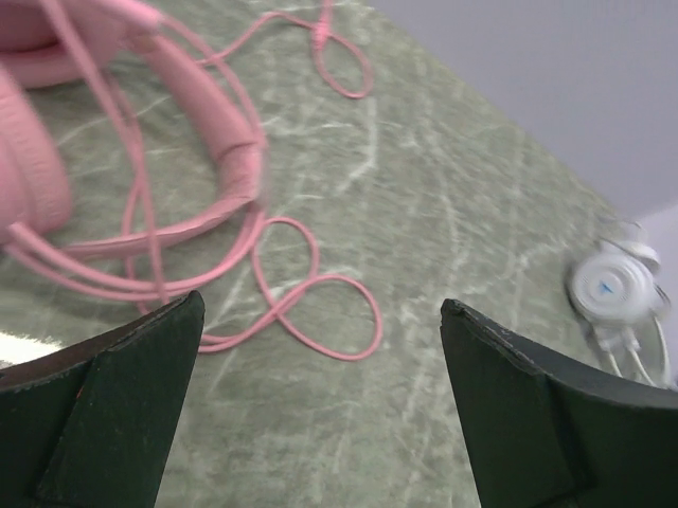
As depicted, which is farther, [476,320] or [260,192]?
[260,192]

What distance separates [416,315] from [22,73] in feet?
1.116

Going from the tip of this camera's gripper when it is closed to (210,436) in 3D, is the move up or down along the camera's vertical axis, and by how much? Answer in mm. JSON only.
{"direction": "down", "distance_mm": 91}

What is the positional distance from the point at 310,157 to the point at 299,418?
0.739 feet

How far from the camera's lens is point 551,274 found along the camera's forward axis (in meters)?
0.582

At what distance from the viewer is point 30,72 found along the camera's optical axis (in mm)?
238

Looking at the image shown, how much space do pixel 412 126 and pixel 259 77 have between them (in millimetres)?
205

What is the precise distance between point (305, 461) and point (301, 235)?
170 mm

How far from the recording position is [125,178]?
0.274 metres

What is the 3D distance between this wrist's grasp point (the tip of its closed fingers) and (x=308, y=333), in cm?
17.2

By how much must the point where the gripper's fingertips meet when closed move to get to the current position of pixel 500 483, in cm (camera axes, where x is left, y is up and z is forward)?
(-4.4, -3.5, -5.4)

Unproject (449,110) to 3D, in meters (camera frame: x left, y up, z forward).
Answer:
(-0.155, 0.203, 0.572)

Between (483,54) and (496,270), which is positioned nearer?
(496,270)

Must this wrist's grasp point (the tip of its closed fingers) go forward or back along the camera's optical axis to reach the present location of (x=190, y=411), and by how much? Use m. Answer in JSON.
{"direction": "forward", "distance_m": 0.099}

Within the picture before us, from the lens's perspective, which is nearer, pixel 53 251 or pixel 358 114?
pixel 53 251

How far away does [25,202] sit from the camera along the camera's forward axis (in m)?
0.176

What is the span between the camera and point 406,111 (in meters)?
0.506

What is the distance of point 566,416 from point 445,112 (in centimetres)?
55.4

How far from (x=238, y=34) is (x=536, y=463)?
41.4 cm

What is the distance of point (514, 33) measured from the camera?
22.17 inches

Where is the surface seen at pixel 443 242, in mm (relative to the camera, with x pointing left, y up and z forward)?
(-116, 15, 456)

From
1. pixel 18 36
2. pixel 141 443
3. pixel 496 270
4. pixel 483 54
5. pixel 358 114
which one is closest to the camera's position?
pixel 141 443

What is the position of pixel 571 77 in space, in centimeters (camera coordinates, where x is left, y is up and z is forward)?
(-34.8, 26.6, 61.0)

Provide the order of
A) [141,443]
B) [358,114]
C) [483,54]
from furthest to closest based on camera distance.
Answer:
[483,54]
[358,114]
[141,443]

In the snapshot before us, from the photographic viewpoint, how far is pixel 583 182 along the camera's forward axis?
0.788 m

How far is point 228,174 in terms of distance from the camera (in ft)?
0.959

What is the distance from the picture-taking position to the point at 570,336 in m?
0.553
